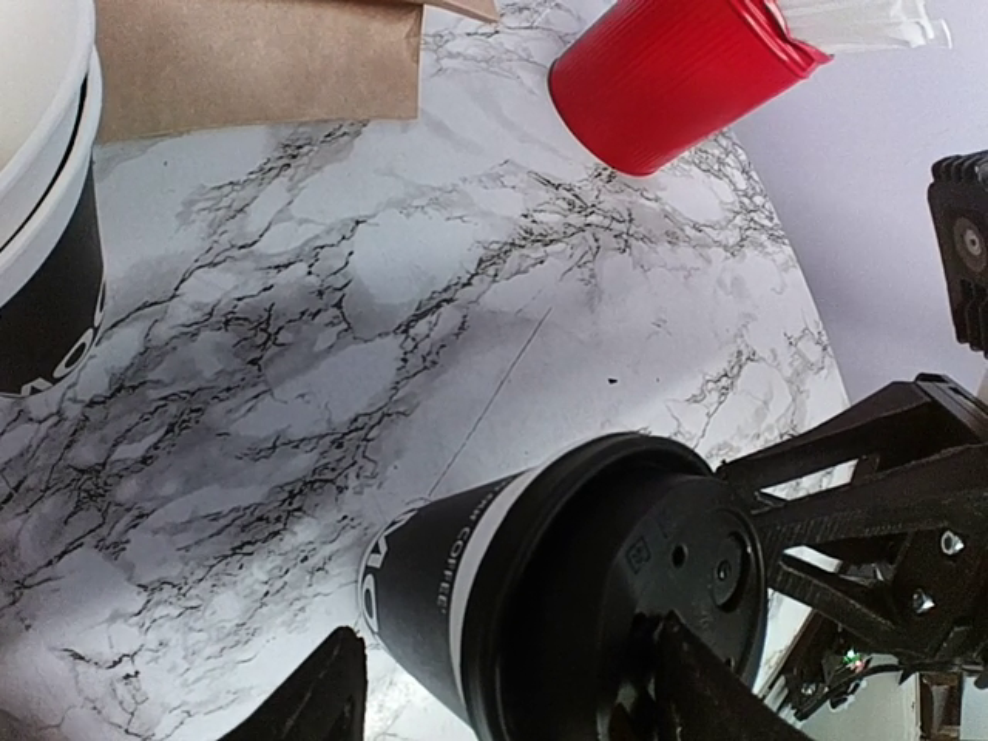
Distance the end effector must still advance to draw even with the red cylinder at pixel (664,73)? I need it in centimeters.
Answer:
23.0 cm
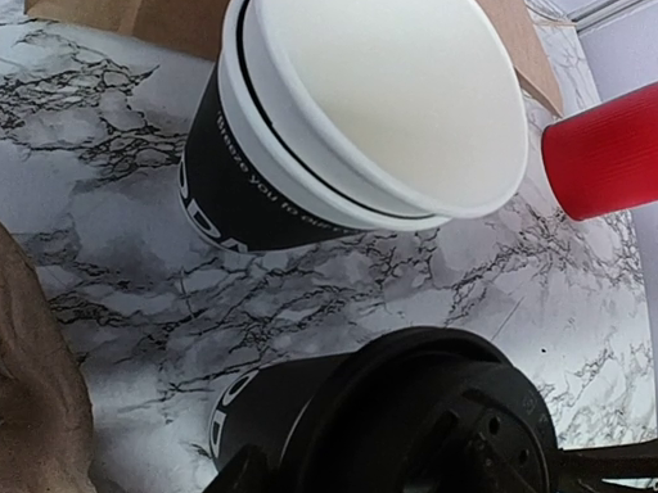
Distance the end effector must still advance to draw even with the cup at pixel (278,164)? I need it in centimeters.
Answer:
2.9 cm
